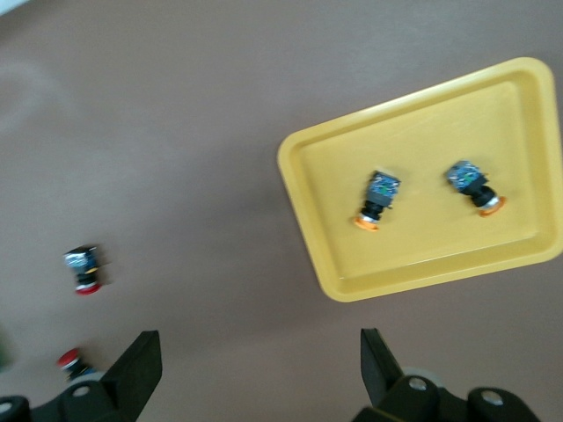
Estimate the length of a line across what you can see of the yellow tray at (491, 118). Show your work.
True size ≈ 25.9 cm
Edges: (407, 96), (467, 276)
Apparent size = √((467 − 407)² + (276 − 96)²) = 190 px
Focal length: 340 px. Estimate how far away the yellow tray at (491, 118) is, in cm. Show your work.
Depth = focal length × true size / apparent size = 340 × 25.9 / 190 = 46.3 cm
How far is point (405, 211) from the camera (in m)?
0.48
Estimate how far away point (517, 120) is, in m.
0.42
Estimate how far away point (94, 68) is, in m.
0.49
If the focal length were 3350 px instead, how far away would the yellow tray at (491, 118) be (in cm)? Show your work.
Depth = focal length × true size / apparent size = 3350 × 25.9 / 190 = 456.7 cm
